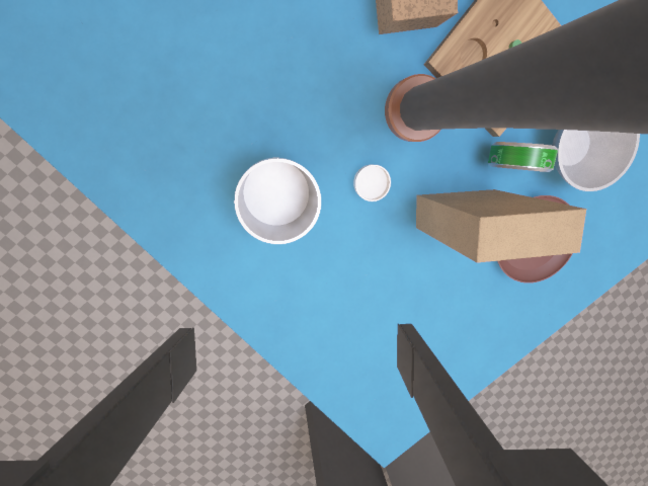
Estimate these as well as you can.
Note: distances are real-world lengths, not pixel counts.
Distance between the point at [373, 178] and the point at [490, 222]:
194 mm
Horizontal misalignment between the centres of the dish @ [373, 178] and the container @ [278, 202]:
141 mm
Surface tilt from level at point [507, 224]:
0°
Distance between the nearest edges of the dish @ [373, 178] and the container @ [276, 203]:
63 mm
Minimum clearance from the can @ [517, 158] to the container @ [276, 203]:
258 mm
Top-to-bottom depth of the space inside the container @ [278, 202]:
81 mm
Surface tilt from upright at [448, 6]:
90°
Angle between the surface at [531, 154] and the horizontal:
22°
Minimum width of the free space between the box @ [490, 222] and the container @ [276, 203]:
161 mm
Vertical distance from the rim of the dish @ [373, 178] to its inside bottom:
11 mm
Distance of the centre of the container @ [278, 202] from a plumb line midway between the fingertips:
6 mm
